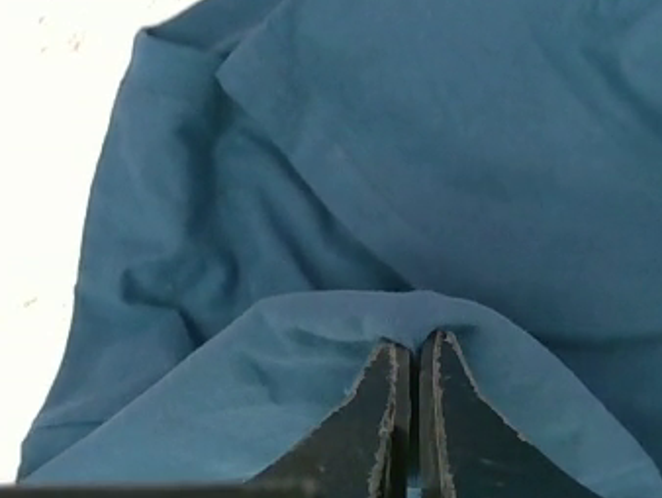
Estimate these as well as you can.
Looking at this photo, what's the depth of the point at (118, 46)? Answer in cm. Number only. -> 31.5
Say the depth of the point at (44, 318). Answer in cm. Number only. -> 31.8
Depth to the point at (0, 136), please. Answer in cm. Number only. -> 32.2
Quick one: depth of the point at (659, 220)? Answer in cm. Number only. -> 27.5
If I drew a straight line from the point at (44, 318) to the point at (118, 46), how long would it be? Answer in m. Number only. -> 0.112
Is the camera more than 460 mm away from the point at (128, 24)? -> No.
